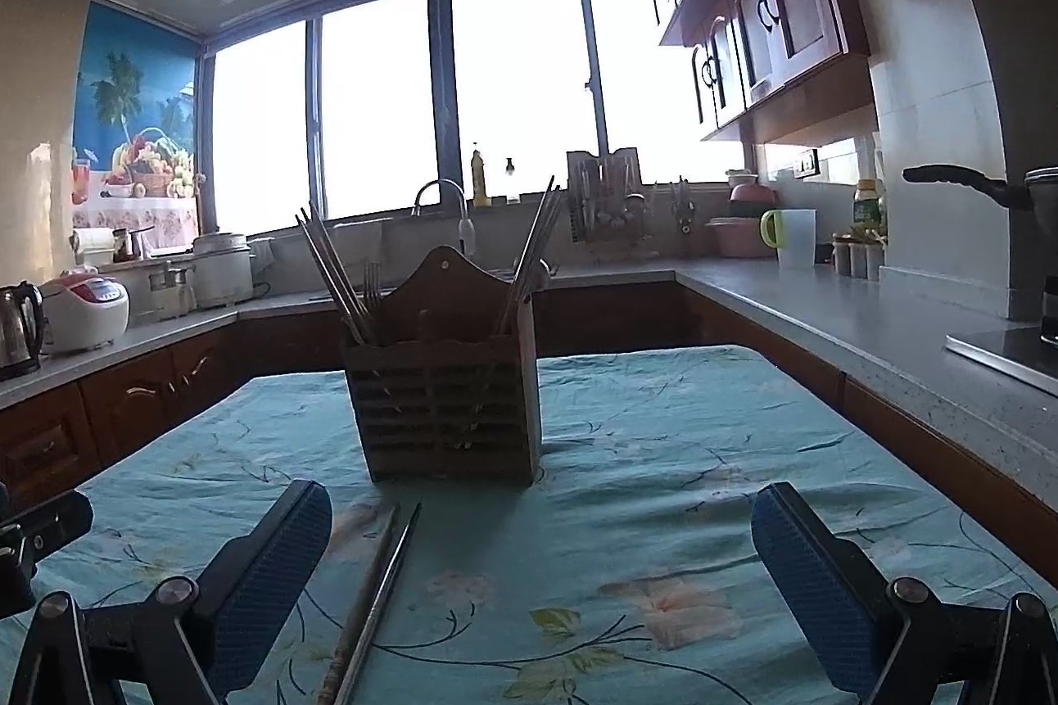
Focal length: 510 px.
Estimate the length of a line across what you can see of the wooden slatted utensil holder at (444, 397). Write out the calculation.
Physical span ≈ 18.7 cm
Edge pixels: (432, 251), (447, 476)
Apparent span = √((447 - 432)² + (476 - 251)²) = 225 px
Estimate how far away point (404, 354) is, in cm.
37.1
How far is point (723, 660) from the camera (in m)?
0.180
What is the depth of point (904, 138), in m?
0.662
